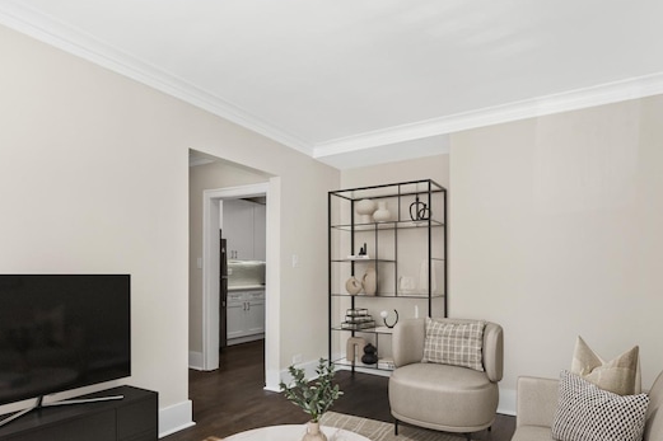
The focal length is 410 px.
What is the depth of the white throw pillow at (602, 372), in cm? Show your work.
Edges: (571, 360), (640, 372)
Actual size ≈ 33.7 cm
Size in pixels = √((640 − 571)² + (372 − 360)²) = 70 px
Distance = focal length × actual size ÷ size in pixels = 410 × 33.7 ÷ 70 = 197.4 cm
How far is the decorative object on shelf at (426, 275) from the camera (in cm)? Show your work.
Edges: (433, 259), (434, 296)
Actual size ≈ 38.5 cm
Size in pixels = √((434 − 433)² + (296 − 259)²) = 37 px
Distance = focal length × actual size ÷ size in pixels = 410 × 38.5 ÷ 37 = 426.6 cm
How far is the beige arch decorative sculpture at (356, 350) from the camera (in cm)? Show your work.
Edges: (354, 336), (354, 363)
Actual size ≈ 31.0 cm
Size in pixels = 363 − 336 = 27 px
Distance = focal length × actual size ÷ size in pixels = 410 × 31.0 ÷ 27 = 470.7 cm
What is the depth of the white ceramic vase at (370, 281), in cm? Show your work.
Edges: (369, 267), (369, 295)
Actual size ≈ 32.5 cm
Size in pixels = 295 − 267 = 28 px
Distance = focal length × actual size ÷ size in pixels = 410 × 32.5 ÷ 28 = 475.9 cm
